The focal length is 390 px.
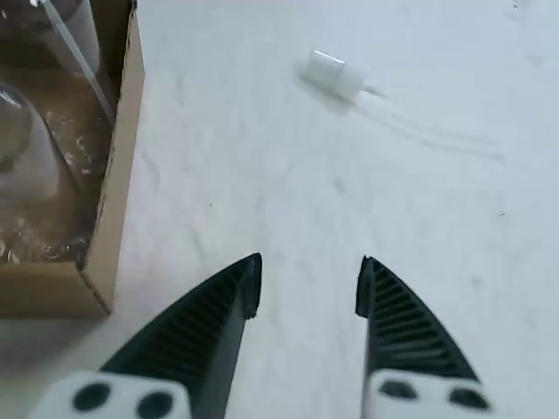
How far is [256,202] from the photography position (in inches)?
8.79

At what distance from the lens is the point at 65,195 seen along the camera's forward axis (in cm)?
20.0

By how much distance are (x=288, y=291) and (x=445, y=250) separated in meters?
0.098

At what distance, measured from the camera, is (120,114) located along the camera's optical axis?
18.3 centimetres

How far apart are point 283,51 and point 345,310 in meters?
0.191

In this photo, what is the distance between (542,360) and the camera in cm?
20.6

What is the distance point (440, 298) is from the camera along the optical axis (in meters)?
0.215

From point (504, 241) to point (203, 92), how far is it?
210 millimetres

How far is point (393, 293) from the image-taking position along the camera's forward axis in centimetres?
11.2

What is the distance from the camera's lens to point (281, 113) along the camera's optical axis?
259 mm

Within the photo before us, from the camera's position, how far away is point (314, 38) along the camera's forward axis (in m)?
0.303

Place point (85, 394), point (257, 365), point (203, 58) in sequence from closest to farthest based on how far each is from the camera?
point (85, 394), point (257, 365), point (203, 58)

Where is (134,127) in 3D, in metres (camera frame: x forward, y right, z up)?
(0.220, -0.085, 0.046)

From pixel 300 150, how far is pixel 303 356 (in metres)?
0.123

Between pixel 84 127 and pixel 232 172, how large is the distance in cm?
8.7

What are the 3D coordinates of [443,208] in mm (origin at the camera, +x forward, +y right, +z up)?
(246, 98, 1)

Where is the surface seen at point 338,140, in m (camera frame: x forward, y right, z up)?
(0.258, 0.034, 0.046)

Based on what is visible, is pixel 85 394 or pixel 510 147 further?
pixel 510 147

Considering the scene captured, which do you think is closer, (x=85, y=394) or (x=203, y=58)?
(x=85, y=394)

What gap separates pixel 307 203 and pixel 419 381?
158mm

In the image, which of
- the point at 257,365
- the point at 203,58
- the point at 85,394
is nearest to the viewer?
the point at 85,394

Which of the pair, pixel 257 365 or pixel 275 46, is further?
pixel 275 46

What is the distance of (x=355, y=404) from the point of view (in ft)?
0.592
